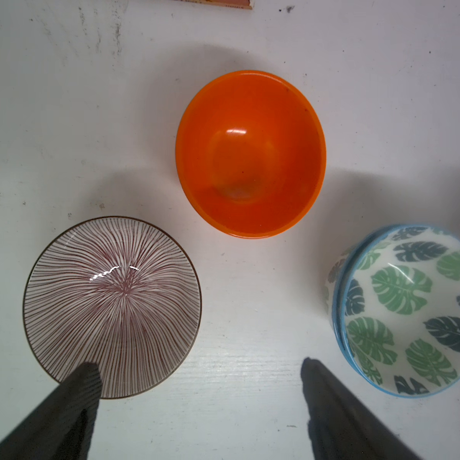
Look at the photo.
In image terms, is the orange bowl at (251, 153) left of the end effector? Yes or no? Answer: no
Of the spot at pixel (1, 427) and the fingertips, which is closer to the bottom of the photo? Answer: The spot at pixel (1, 427) is closer to the bottom edge than the fingertips.
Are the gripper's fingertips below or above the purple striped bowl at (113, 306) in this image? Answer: In the image, the gripper's fingertips are below the purple striped bowl at (113, 306).
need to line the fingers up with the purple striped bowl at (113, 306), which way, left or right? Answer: Left, judging by the image.
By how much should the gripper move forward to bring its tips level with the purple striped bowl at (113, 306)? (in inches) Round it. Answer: Looks like 4 inches.
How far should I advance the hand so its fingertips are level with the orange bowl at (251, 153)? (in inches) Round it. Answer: 7 inches more.
